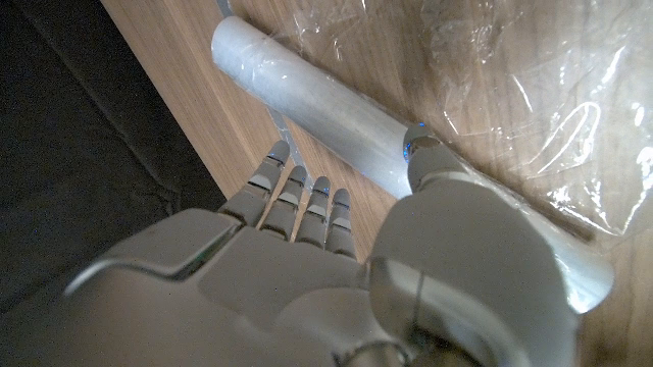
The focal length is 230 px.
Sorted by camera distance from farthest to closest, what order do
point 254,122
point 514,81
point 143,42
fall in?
point 143,42, point 254,122, point 514,81

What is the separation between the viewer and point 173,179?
1.343 feet

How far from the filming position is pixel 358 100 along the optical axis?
156 millimetres

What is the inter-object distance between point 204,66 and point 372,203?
0.821ft

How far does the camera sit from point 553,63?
11.4 cm

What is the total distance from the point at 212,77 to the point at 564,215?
0.353 m

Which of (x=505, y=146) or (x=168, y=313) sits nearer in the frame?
(x=168, y=313)

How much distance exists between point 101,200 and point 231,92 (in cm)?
26.2

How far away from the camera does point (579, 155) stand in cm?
12.8

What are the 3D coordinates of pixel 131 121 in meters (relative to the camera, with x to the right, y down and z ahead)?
(-0.322, -0.104, 0.366)

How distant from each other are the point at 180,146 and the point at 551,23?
0.494 metres

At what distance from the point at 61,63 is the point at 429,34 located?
0.467 metres

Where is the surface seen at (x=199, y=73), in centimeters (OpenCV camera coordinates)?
(-16.6, -13.7, 28.6)

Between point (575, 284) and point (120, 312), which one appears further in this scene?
point (575, 284)

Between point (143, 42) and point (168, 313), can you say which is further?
point (143, 42)

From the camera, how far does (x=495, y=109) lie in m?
0.138

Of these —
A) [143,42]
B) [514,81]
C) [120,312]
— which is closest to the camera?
[120,312]

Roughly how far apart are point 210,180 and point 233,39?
340 mm

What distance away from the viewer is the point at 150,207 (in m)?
0.382

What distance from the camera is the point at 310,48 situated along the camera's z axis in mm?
184

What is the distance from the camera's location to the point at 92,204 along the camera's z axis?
330 millimetres

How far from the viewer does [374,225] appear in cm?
25.2

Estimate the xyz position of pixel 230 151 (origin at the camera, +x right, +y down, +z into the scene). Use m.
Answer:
(-0.153, -0.057, 0.346)
